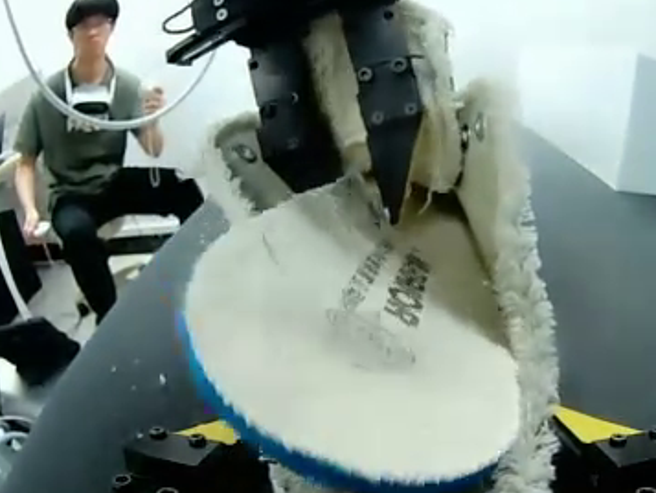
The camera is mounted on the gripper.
Question: how far away is the spot at (171, 317) from the camera in this shot
In cm, please. Just the number.
Answer: 18.7

Question: Can you tell if the spot at (103, 326) is more than 8 centimetres away from the camera? Write 1 for yes and 0 for no.
Answer: 1

Question: Compute the depth of the spot at (166, 411) in camera coordinates. In cm, please. Just the number.
Answer: 13.3

Question: If you measured straight from the spot at (633, 319) to the spot at (144, 72) with a ruler, what would you get in cm? Just the number.
Answer: 176.8

Question: Please report the distance between the lens and the spot at (144, 72). In cm, please. Just the number.
Answer: 141.3

